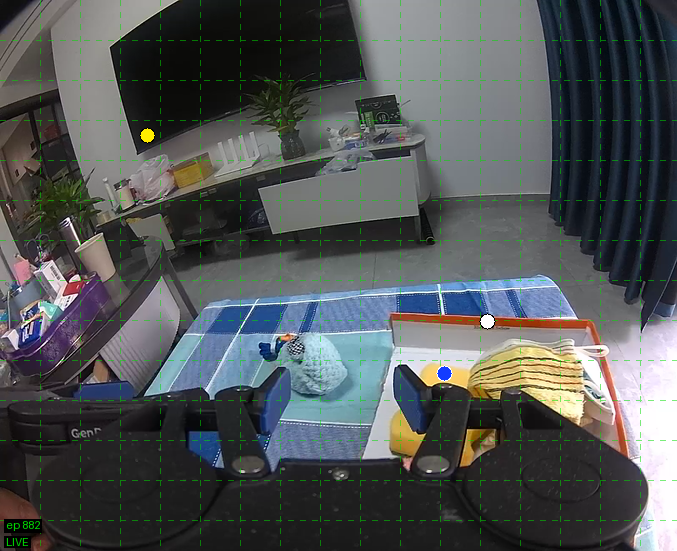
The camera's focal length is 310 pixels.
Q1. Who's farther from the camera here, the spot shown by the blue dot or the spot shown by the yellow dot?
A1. the spot shown by the yellow dot

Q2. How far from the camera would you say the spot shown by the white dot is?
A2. ~295 millimetres

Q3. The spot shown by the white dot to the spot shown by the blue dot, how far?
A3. ~77 millimetres

